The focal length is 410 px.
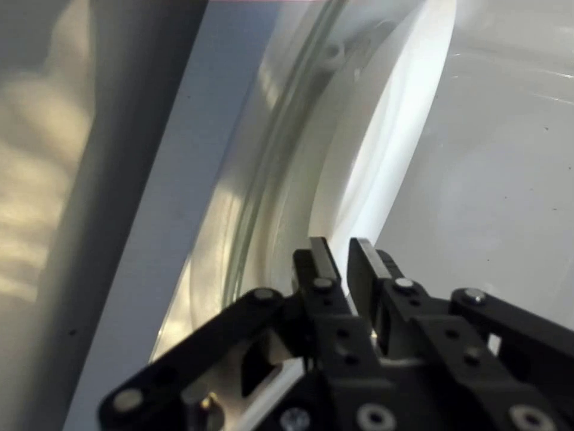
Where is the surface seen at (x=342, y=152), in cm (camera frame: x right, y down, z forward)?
(2.3, -2.6, 17.3)

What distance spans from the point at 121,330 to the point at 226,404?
0.218 feet

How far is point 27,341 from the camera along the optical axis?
5.55 inches

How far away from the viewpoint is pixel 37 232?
0.128m

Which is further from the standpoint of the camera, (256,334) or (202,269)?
(202,269)

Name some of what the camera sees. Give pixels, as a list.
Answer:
- white dish (397, 125)
- glass tray (244, 234)

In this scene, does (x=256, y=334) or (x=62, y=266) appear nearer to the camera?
(x=256, y=334)

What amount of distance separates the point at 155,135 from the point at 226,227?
4.8 centimetres

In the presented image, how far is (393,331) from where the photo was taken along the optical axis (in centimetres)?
11.7

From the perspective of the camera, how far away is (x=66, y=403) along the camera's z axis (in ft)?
0.566

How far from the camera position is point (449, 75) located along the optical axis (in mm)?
361

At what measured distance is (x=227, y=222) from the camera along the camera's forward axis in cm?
14.8

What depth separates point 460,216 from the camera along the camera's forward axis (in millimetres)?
364

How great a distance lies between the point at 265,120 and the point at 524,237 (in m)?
0.289

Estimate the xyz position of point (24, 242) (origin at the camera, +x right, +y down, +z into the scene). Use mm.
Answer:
(-83, 8, 124)

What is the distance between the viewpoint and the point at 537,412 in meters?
0.073

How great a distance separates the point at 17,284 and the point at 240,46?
106 millimetres

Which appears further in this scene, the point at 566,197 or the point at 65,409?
the point at 566,197
